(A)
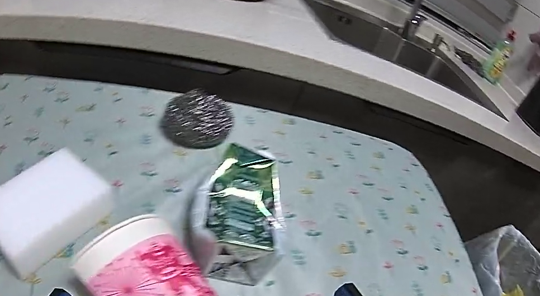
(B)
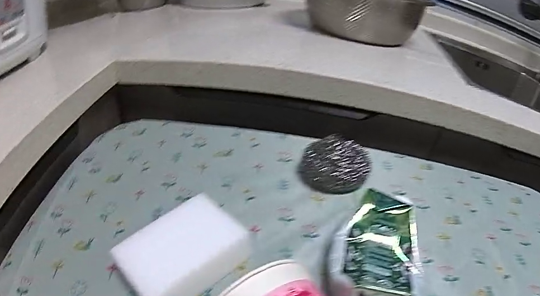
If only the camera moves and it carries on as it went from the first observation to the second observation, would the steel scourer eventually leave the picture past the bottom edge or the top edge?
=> The bottom edge
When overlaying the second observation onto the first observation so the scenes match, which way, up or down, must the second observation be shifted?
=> Up
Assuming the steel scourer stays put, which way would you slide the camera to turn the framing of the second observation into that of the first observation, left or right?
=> Right
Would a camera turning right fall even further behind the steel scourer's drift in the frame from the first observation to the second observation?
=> No
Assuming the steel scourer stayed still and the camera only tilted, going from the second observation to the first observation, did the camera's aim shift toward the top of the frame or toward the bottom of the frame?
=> Toward the bottom of the frame
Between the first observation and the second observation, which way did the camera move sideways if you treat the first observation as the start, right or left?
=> Left
